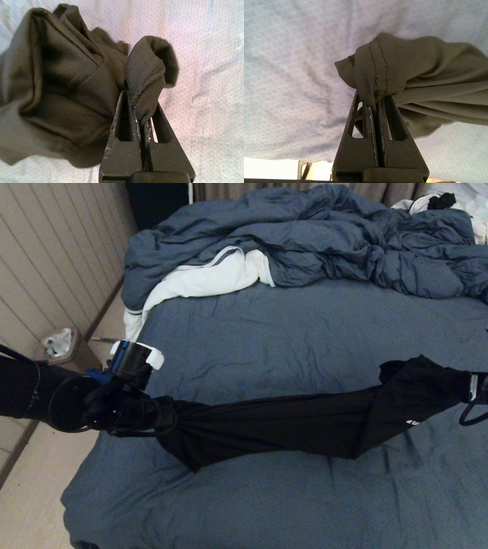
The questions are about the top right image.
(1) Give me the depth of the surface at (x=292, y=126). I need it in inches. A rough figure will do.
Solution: 9 inches
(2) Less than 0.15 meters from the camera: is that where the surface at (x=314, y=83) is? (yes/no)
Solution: no
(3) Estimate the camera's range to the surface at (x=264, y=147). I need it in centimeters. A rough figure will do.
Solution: 25 centimeters
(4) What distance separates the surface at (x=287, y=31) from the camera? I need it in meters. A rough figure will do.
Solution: 0.19 meters
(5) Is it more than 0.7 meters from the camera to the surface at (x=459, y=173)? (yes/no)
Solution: no
